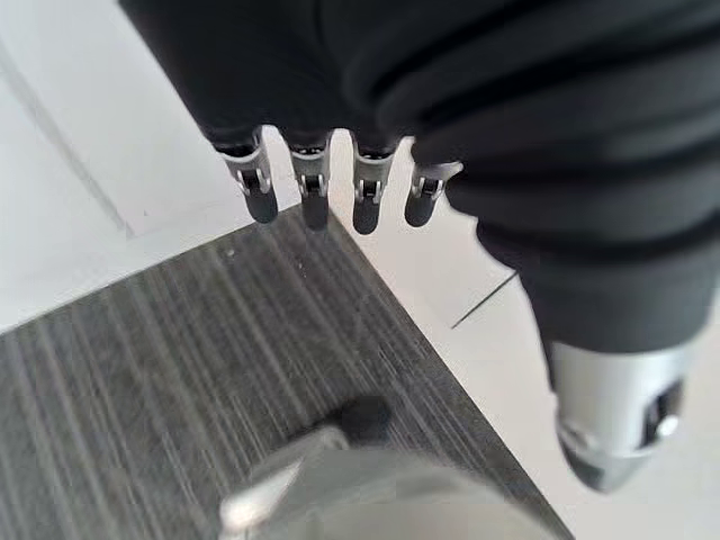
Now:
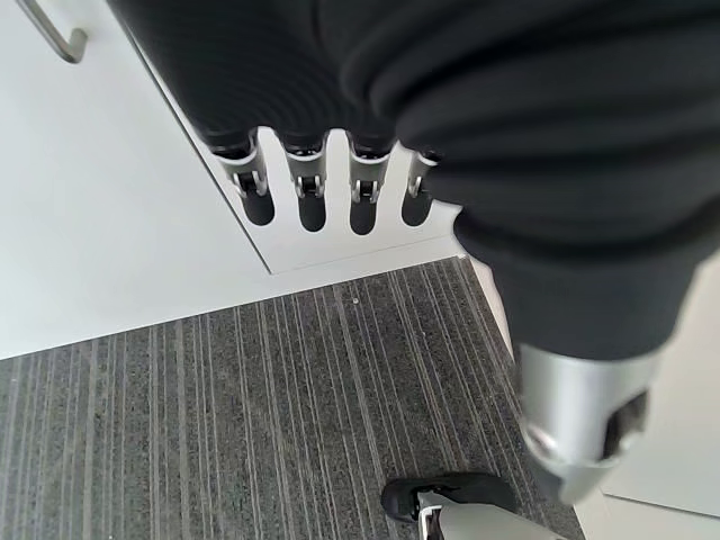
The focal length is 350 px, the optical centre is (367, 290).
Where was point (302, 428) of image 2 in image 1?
[205, 376]
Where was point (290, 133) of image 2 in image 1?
on the gripper
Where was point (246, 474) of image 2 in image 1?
[157, 436]
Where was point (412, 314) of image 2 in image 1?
[286, 253]
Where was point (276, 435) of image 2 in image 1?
[179, 392]
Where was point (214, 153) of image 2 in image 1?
on the gripper
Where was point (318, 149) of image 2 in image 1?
on the gripper
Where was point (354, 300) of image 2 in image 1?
[229, 253]
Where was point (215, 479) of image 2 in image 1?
[123, 454]
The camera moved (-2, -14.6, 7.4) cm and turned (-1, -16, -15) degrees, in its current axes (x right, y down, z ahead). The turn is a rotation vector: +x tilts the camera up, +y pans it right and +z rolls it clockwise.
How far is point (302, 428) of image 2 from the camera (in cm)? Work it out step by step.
Match in image 1: (205, 376)
Lens distortion: small
With the camera's turn undone = (205, 376) rotated by (1, 16, 15) degrees = (298, 334)
Shift in y = 334 - 428 = -94 px
Pixels from centre = 334 - 290 = 44 px
Depth = (focal length * move down - pixels from centre * move ahead) / shift = (350 * (-14.6) - 44 * 7.4) / (-94) = (-5110 - 325.6) / (-94) = -5435.6 / (-94) = 57.8 cm
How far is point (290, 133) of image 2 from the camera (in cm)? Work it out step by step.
Match in image 1: it moves with the camera, so can't triangulate
Depth by eye ~ 7.9 cm
